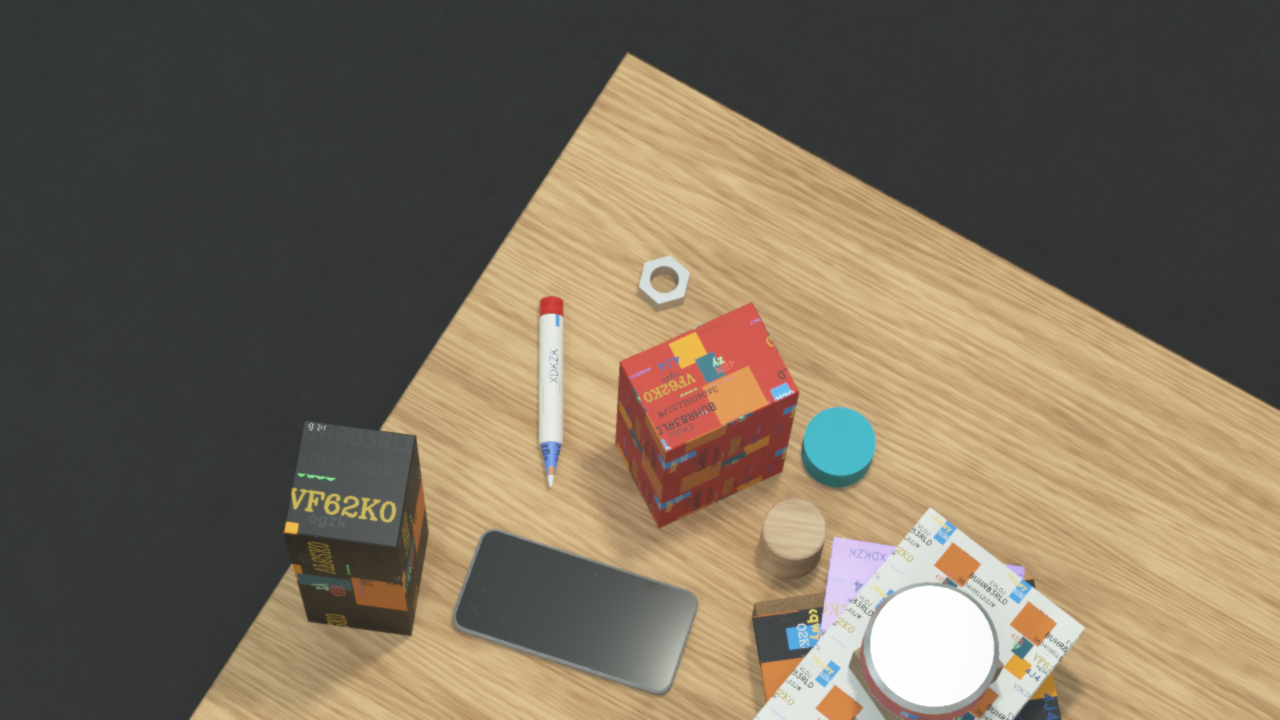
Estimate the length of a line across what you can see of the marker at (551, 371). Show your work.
Real size ≈ 13.5 cm
Edge pixels: (551, 296), (551, 486)
Size in the image = 486 - 296 = 190 px
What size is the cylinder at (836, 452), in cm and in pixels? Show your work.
Real size ≈ 5.5 cm
Edge pixels: (829, 486), (846, 408)
Size in the image = √((846 - 829)² + (486 - 408)²) = 80 px
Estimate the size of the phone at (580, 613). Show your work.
Real size ≈ 15.5 cm
Edge pixels: (466, 576), (684, 647)
Size in the image = √((684 - 466)² + (647 - 576)²) = 229 px
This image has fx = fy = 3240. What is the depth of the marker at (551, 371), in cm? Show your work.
Depth = focal length × real size / size in the image = 3240 × 13.5 / 190 = 230.2 cm
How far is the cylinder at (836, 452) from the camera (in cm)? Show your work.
Depth = focal length × real size / size in the image = 3240 × 5.5 / 80 = 222.8 cm
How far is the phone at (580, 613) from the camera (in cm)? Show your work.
Depth = focal length × real size / size in the image = 3240 × 15.5 / 229 = 219.3 cm
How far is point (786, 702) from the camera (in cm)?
208.6
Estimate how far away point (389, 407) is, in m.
3.055
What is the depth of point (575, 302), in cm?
226.4
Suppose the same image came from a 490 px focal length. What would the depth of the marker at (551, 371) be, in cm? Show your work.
Depth = focal length × real size / size in the image = 490 × 13.5 / 190 = 34.8 cm
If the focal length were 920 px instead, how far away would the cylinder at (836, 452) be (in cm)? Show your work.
Depth = focal length × real size / size in the image = 920 × 5.5 / 80 = 63.2 cm
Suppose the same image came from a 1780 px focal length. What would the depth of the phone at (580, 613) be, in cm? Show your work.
Depth = focal length × real size / size in the image = 1780 × 15.5 / 229 = 120.5 cm
